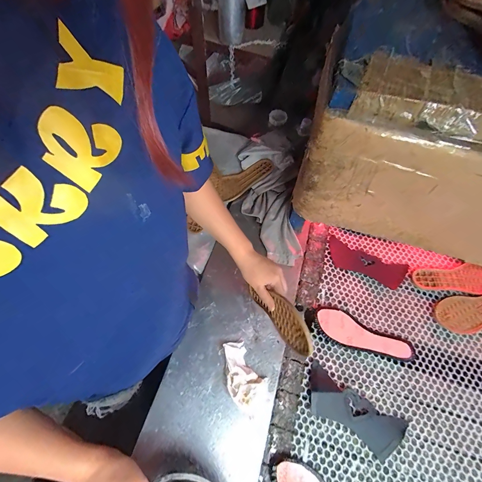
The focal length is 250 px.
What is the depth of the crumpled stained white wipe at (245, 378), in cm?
51.7
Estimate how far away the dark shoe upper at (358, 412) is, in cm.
52.7
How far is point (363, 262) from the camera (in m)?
0.666
